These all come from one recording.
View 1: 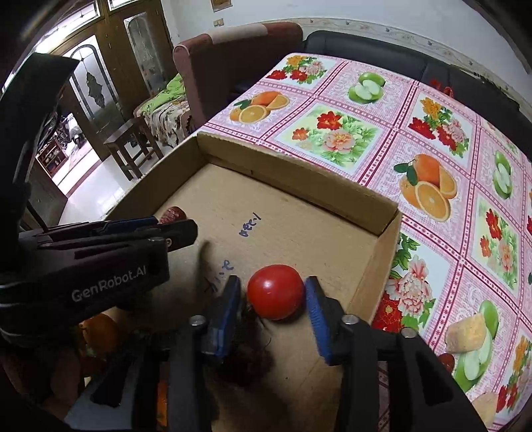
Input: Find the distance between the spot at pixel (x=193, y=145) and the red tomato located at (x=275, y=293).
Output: 0.174 meters.
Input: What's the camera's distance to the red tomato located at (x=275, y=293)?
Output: 0.097 meters.
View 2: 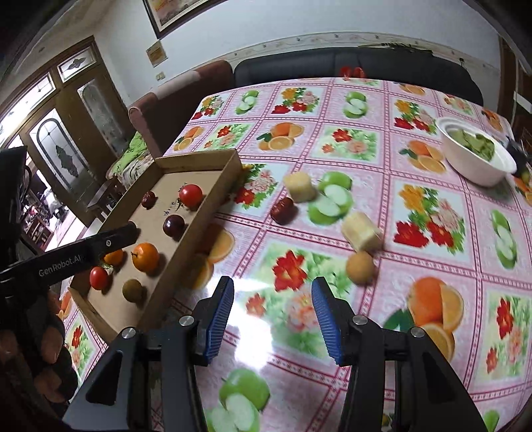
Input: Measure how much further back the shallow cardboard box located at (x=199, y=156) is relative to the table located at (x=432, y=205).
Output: 0.126 meters.
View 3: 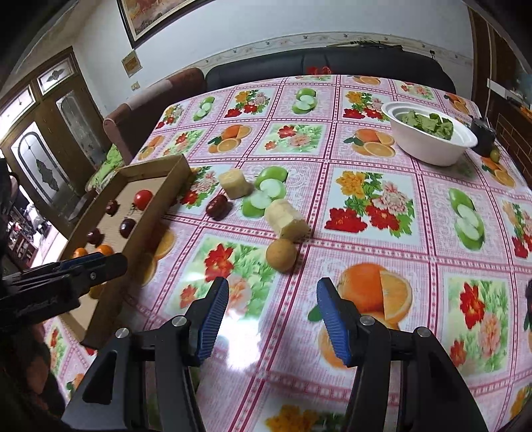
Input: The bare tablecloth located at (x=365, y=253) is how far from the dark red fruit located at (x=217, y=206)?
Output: 0.162 meters.
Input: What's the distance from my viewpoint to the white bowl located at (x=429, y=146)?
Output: 0.176 meters.
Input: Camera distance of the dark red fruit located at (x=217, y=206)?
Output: 0.224 meters.
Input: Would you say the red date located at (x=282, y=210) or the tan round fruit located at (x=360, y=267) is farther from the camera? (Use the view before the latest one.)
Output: The red date.
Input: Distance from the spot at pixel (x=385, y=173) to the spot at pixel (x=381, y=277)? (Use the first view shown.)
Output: 0.124 meters.
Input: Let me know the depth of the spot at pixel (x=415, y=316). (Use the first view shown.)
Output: 0.111 meters.
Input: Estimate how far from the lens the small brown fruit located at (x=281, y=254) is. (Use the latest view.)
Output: 0.162 meters.
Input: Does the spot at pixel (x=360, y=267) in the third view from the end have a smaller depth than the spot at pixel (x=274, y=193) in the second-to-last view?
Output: Yes.
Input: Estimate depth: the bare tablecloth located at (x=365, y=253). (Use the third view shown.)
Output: 0.165 meters.
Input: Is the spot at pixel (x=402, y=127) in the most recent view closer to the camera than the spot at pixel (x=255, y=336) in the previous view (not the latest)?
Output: No.
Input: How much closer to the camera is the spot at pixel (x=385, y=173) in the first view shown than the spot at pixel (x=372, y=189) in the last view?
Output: 0.029 meters.
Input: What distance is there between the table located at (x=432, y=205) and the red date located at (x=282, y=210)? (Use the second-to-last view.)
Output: 0.179 meters.
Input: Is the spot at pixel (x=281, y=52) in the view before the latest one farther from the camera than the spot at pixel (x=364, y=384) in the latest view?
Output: Yes.
